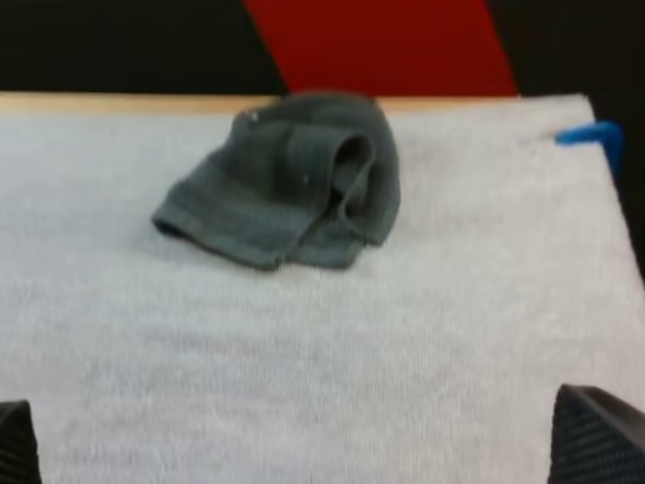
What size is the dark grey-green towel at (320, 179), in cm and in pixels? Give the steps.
True span ≈ 17.3 cm
Edges: (178, 182), (398, 178)
Apparent span = sqrt((398 - 178)^2 + (182 - 178)^2) = 220 px
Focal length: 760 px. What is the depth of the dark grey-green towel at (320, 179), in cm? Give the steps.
Depth = focal length * true span / apparent span = 760 * 17.3 / 220 = 59.8 cm
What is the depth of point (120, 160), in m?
0.686
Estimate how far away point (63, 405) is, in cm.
47.1
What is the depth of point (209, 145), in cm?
69.3
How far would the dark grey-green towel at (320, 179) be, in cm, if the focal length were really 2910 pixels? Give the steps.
Depth = focal length * true span / apparent span = 2910 * 17.3 / 220 = 228.8 cm
